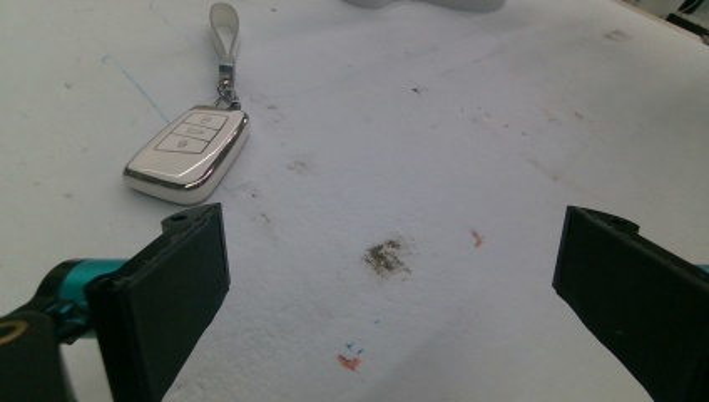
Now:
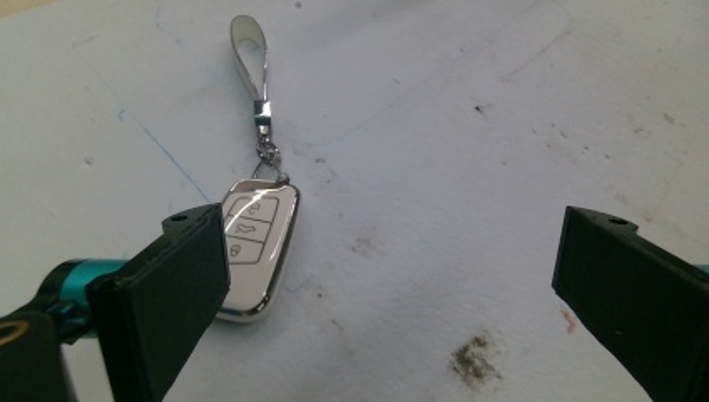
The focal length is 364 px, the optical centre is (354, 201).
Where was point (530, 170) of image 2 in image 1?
[455, 133]
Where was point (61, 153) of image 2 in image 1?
[44, 77]
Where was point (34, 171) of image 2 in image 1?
[17, 86]
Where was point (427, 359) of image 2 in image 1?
[343, 251]
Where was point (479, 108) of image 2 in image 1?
[416, 89]
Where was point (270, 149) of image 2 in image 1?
[229, 88]
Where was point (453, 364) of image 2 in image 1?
[367, 257]
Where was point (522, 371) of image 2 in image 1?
[430, 269]
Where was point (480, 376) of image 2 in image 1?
[390, 268]
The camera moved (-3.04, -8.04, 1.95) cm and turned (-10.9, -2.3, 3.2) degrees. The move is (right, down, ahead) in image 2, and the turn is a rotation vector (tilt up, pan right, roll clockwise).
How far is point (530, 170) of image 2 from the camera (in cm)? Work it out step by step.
Match in image 1: (455, 133)
Lens distortion: small
Without the rotation = (455, 133) rotated by (10.9, 2.3, -3.2) degrees = (471, 50)
Shift in y = 50 − 170 = -120 px
Pixels from centre = 50 − 201 = -151 px
Depth = (focal length × move down − pixels from centre × move ahead) / shift = (364 × (-8.04) − (-151) × 1.95) / (-120) = (-2926.56 − (-294.45)) / (-120) = -2632.11 / (-120) = 21.9 cm
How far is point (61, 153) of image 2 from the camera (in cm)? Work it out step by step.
Match in image 1: (44, 77)
Lens distortion: small
Without the rotation = (44, 77) rotated by (10.9, 2.3, -3.2) degrees = (36, 18)
Shift in y = 18 − 153 = -135 px
Pixels from centre = 18 − 201 = -183 px
Depth = (focal length × move down − pixels from centre × move ahead) / shift = (364 × (-8.04) − (-183) × 1.95) / (-135) = (-2926.56 − (-356.85)) / (-135) = -2569.71 / (-135) = 19.0 cm
